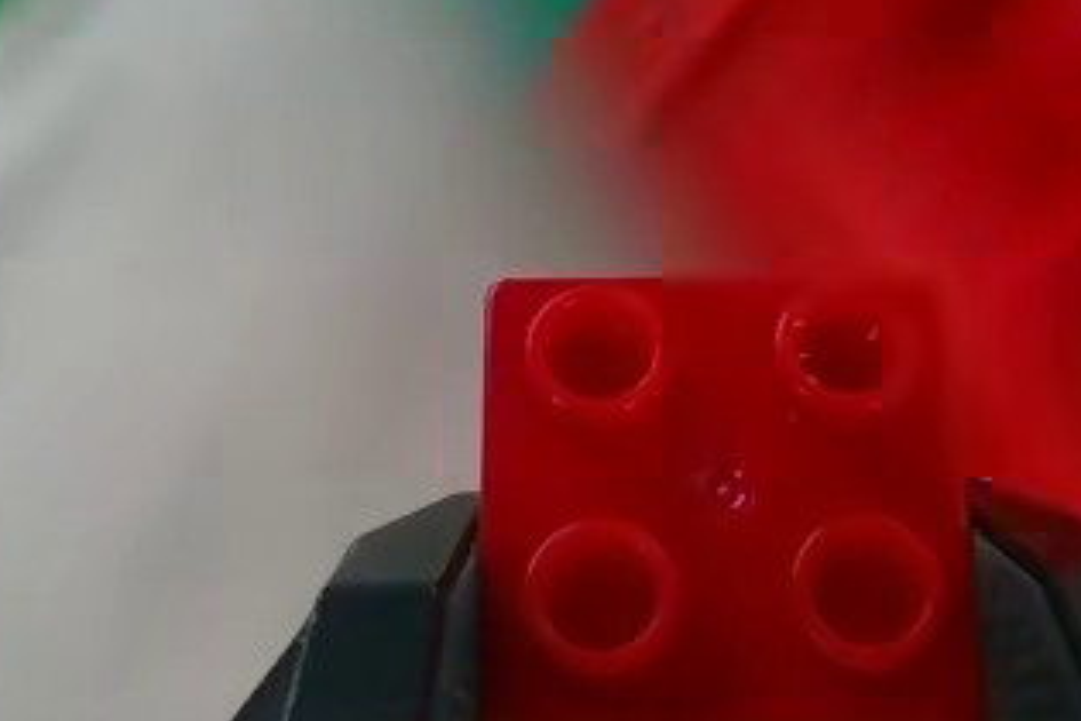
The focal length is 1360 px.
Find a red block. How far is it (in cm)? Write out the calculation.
Location: (718, 472)
Edges: (482, 509), (962, 509)
Span in the image = 962 - 482 = 480 px
Actual span ≈ 3.1 cm
Distance from the camera = focal length × actual span / span in the image = 1360 × 3.1 / 480 = 8.8 cm
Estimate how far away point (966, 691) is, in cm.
8.3
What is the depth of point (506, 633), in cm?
8.5
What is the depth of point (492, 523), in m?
0.088
